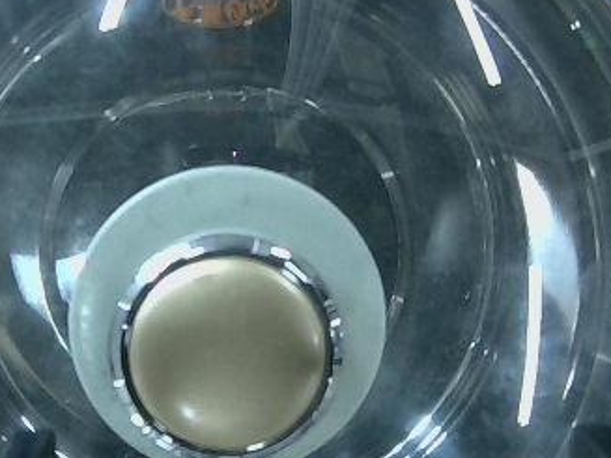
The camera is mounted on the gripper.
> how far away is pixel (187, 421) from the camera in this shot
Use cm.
16.2 cm.
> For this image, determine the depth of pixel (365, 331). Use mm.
175 mm.
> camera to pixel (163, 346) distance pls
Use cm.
16.1 cm.
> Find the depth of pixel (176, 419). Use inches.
6.4 in.
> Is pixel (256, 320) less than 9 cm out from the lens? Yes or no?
No.
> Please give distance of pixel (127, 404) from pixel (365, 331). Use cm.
4.9 cm.
